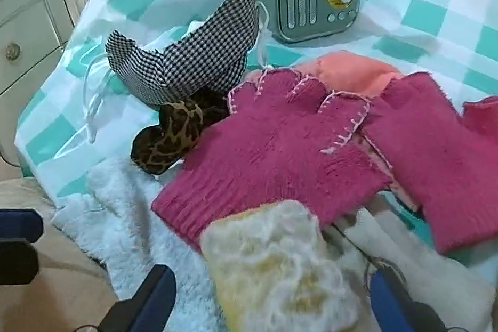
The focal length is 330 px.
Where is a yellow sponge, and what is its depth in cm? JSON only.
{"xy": [288, 303], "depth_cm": 11.0}
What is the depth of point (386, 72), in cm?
27.9
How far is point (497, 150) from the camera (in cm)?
19.8
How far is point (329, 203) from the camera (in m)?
0.173
